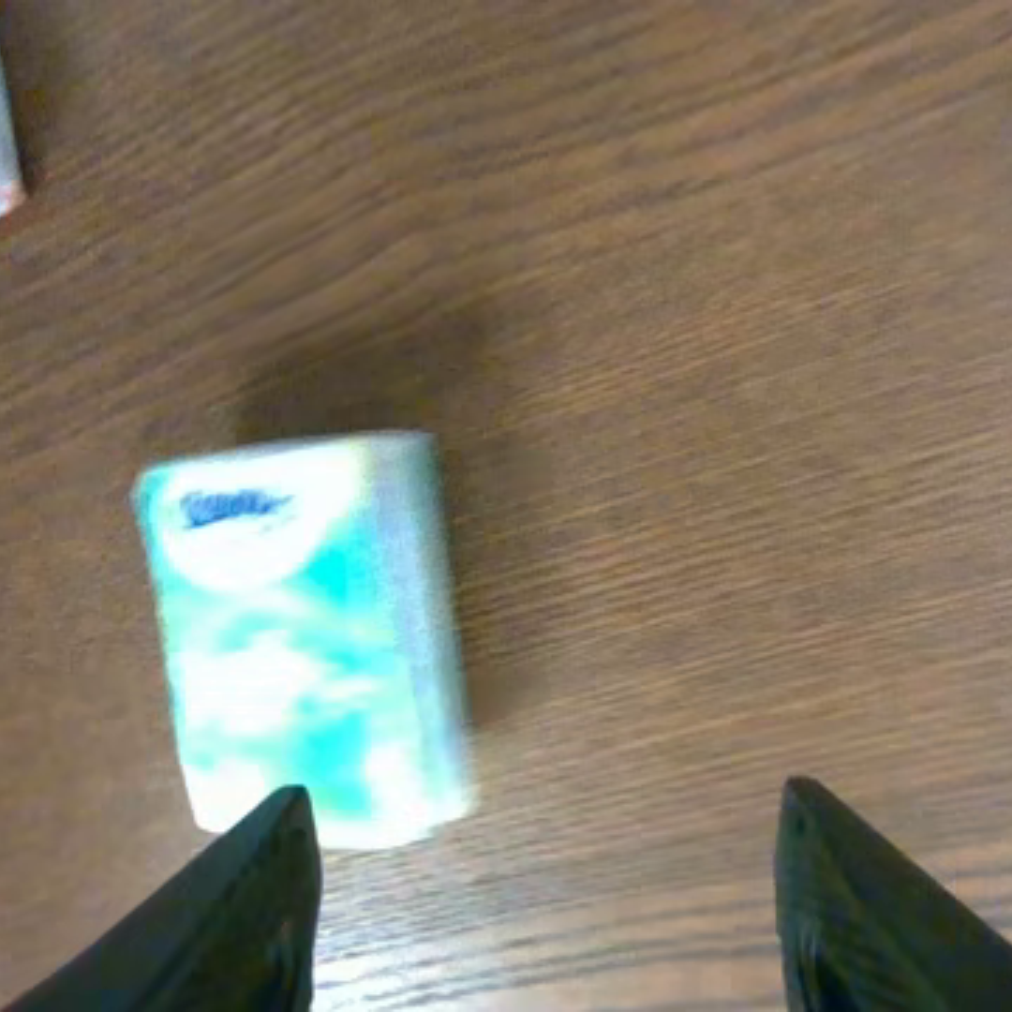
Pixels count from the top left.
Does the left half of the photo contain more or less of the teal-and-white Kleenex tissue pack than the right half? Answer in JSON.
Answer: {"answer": "more"}
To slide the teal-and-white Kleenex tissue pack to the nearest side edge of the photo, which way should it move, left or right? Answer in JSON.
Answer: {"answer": "left"}
